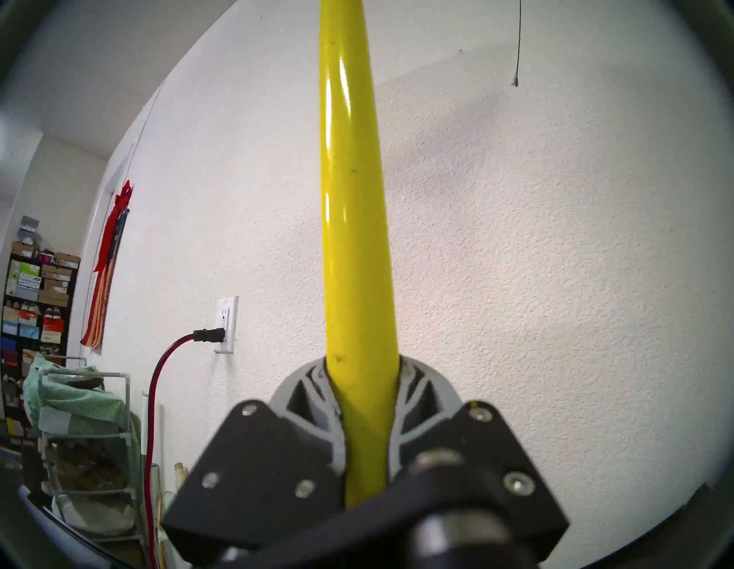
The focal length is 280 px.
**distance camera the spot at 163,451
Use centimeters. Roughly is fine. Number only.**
61

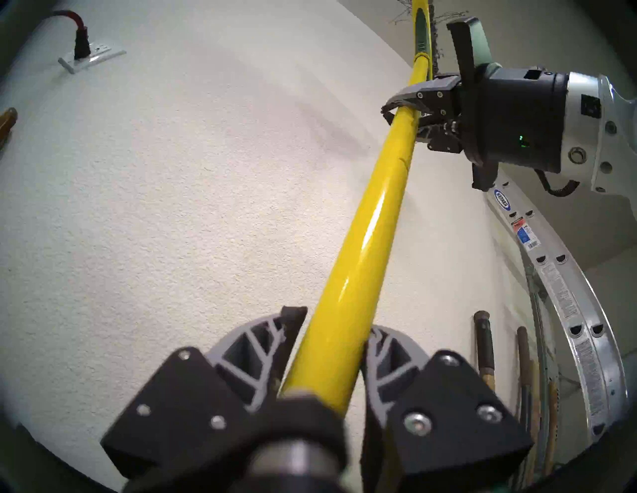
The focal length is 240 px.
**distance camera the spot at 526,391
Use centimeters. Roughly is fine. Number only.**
56

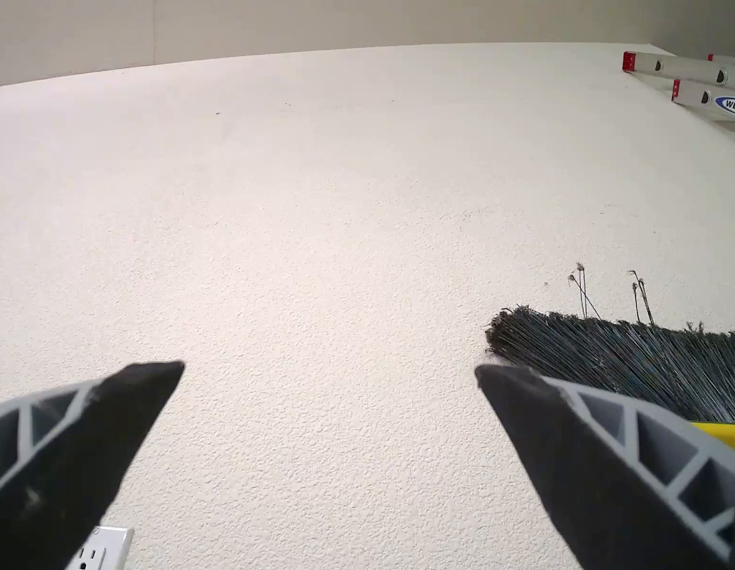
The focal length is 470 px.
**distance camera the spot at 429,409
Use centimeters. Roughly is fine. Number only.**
51

